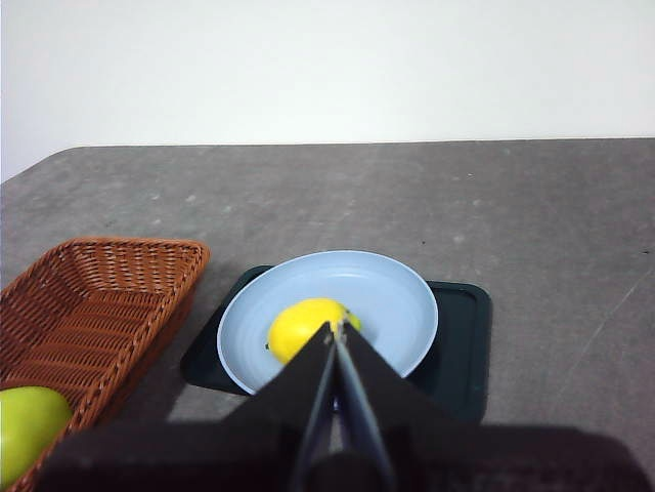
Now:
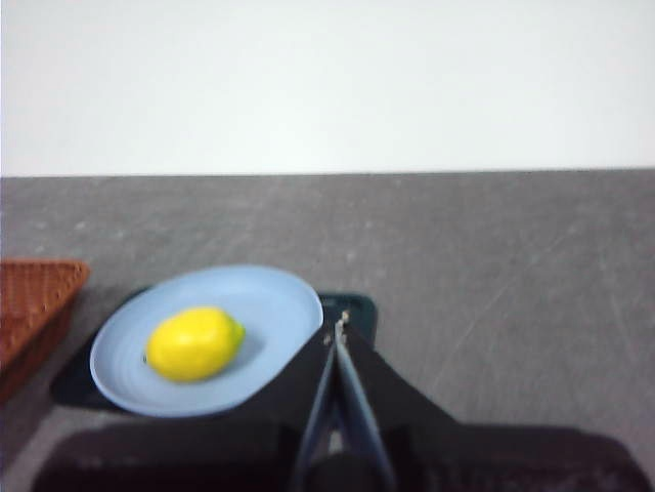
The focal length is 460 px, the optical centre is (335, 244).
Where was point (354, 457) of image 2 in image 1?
on the gripper
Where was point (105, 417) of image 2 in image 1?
[231, 400]
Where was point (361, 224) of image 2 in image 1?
[468, 202]
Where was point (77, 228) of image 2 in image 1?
[188, 200]
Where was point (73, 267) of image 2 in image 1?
[195, 249]
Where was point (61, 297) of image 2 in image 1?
[188, 280]
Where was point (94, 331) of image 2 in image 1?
[214, 310]
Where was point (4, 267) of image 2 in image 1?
[133, 246]
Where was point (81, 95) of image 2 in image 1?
[185, 66]
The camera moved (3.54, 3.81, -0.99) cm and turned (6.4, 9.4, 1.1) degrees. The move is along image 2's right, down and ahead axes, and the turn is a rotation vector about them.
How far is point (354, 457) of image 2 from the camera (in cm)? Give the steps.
Match in image 1: it moves with the camera, so can't triangulate
Depth by eye ≈ 8.9 cm
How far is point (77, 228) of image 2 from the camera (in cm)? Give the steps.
Match in image 1: (188, 200)
Lens distortion: small
With the camera's turn undone = (188, 200) rotated by (-6.4, -9.4, -1.1) degrees = (100, 254)
Shift in y = 254 - 228 = 26 px
Pixels from centre = 254 - 244 = 10 px
Depth = (focal length · move down - pixels from centre · move ahead) / shift = (460 · 3.81 - 10 · (-0.99)) / 26 = (1752.6 - (-9.9)) / 26 = 1762.5 / 26 = 67.8 cm
